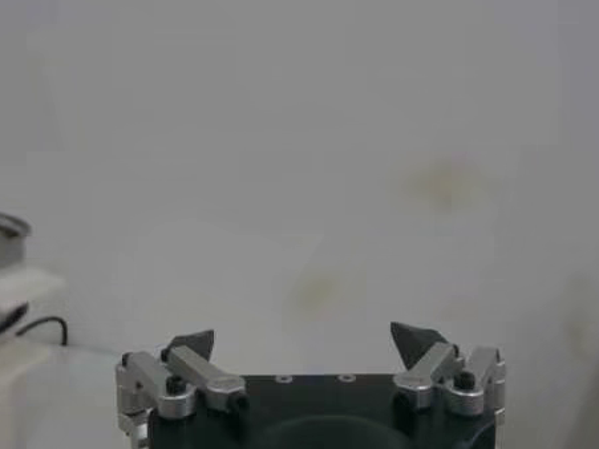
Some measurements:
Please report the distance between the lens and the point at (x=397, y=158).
23.9 inches.
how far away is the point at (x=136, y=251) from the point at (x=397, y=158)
15.7 inches.
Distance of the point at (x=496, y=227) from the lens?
24.1 inches.
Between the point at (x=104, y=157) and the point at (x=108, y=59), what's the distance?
5.5 inches.
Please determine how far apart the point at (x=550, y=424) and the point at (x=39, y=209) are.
32.5 inches.
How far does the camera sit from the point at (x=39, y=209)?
25.4 inches.
